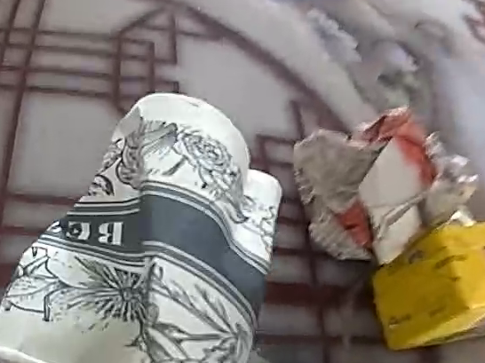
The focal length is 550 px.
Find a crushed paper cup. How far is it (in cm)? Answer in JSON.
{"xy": [142, 288], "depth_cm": 10.9}
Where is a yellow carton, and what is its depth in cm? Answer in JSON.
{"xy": [473, 280], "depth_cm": 19.1}
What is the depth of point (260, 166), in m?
0.27
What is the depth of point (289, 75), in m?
0.30
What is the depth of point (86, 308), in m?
0.11
